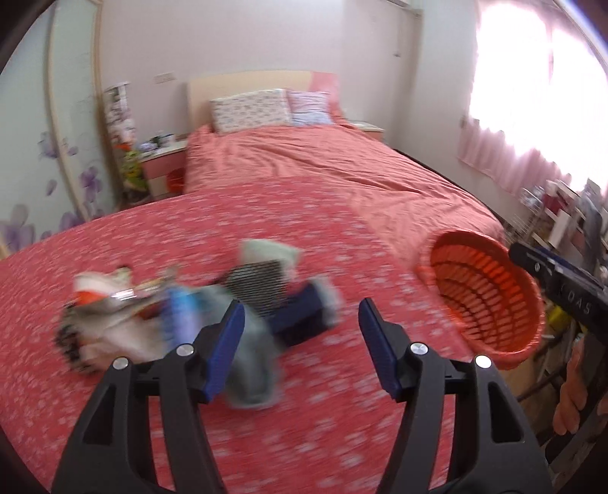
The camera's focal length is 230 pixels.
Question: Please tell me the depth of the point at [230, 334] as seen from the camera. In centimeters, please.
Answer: 9.3 cm

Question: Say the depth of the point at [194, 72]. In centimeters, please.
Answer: 143.5 cm

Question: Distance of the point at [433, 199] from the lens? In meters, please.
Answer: 0.953 m

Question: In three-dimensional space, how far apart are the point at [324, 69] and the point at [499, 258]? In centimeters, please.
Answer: 238.2 cm

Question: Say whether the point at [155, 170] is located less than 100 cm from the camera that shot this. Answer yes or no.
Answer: No

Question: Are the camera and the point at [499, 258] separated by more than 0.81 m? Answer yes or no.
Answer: No

